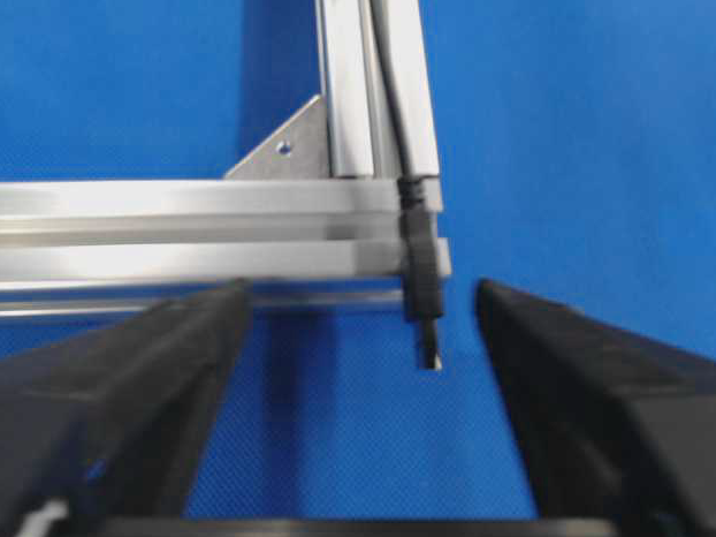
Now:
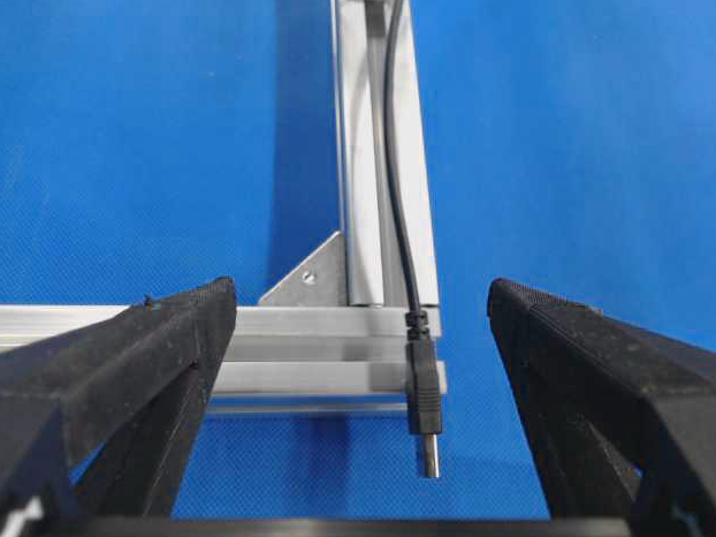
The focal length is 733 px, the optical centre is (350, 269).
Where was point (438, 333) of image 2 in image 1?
[438, 207]
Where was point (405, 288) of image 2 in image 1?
[398, 155]
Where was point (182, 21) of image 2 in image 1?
out of view
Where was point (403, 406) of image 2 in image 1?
[397, 290]
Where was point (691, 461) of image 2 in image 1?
on the gripper
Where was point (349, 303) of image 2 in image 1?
[332, 175]
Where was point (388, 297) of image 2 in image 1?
[378, 167]
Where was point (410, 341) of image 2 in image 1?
[404, 212]
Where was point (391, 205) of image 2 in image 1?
[380, 61]
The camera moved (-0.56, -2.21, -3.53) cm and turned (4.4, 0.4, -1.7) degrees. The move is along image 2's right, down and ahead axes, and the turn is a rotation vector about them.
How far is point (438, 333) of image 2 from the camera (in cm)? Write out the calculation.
Same point in image 1: (438, 207)
Lens distortion: small
Without the rotation = (438, 207) rotated by (-4.4, -0.4, 1.7) degrees = (433, 266)
Disparity in y = 266 - 333 = -67 px
Pixels from centre = 266 - 269 = -3 px
Depth = (focal length * move down - pixels from centre * move ahead) / disparity = (733 * (-2.21) - (-3) * (-3.53)) / (-67) = (-1619.93 - 10.59) / (-67) = -1630.52 / (-67) = 24.3 cm
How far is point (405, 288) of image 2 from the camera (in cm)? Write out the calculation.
Same point in image 1: (398, 155)
Lens distortion: small
Without the rotation = (398, 155) rotated by (-4.4, -0.4, 1.7) degrees = (395, 213)
Disparity in y = 213 - 288 = -75 px
Pixels from centre = 213 - 269 = -56 px
Depth = (focal length * move down - pixels from centre * move ahead) / disparity = (733 * (-2.21) - (-56) * (-3.53)) / (-75) = (-1619.93 - 197.68) / (-75) = -1817.61 / (-75) = 24.2 cm
